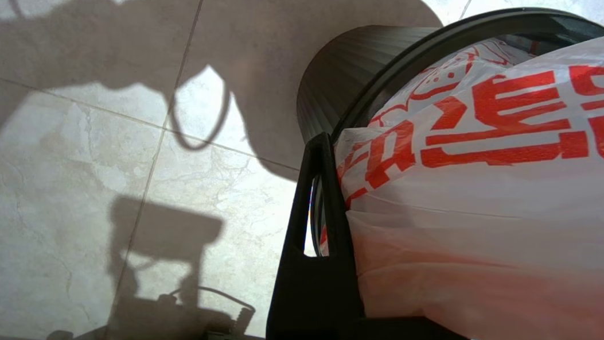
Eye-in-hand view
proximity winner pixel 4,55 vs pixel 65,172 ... Pixel 4,55.
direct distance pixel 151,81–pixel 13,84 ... 14.7 centimetres.
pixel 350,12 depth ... 45.7 centimetres.
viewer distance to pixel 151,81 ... 44.2 centimetres.
